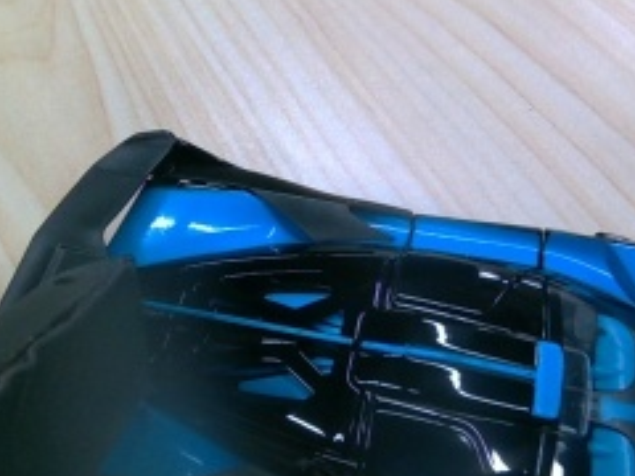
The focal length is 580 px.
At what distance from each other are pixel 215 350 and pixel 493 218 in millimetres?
74

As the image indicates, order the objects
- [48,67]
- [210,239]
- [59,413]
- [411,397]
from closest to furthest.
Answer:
1. [59,413]
2. [411,397]
3. [210,239]
4. [48,67]

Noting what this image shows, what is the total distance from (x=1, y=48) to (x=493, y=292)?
165mm

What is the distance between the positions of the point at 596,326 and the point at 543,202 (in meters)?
0.046

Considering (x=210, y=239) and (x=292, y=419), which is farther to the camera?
(x=210, y=239)

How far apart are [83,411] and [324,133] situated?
0.329ft

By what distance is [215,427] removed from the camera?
0.090m

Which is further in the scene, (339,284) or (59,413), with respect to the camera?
(339,284)

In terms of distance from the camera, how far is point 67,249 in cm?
10.0

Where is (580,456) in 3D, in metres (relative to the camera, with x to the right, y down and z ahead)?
(0.040, 0.033, 0.083)

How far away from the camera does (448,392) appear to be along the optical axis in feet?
0.274

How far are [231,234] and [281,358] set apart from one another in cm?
2.7

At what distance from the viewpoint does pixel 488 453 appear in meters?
0.081

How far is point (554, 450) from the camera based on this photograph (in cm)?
8.1

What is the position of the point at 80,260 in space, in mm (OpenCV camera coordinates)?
(-37, 4, 96)

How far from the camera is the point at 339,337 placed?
0.090m

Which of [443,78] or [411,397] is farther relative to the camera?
[443,78]

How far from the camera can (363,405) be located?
0.280 ft

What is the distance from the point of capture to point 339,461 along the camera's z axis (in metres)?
0.084

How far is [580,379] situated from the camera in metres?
0.086

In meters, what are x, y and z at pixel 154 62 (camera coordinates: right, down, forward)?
(-0.046, -0.051, 0.171)

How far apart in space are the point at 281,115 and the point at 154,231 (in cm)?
6.1

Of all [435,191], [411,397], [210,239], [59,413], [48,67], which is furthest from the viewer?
[48,67]
